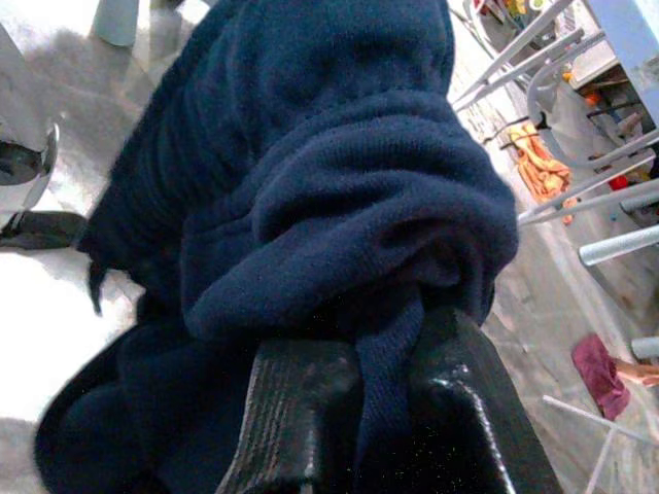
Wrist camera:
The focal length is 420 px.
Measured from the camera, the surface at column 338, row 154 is 72 mm away.
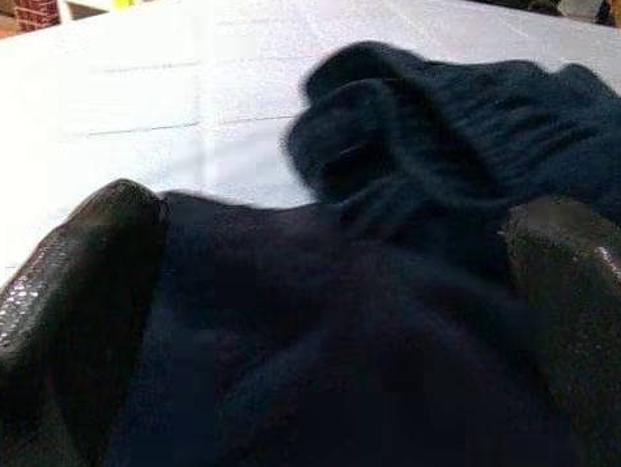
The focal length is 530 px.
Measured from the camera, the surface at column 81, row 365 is 67 mm away.
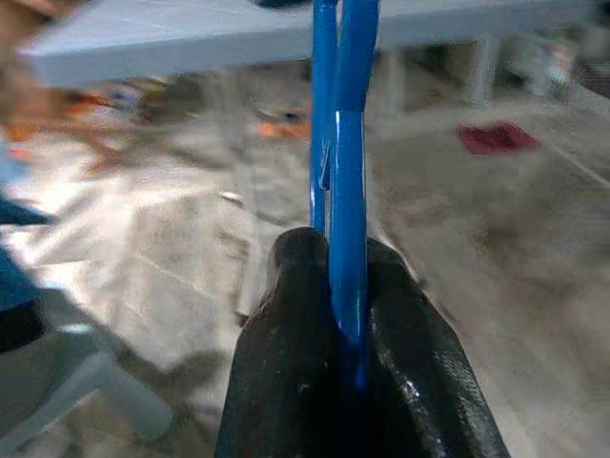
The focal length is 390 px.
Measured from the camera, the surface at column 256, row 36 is 484 mm away.
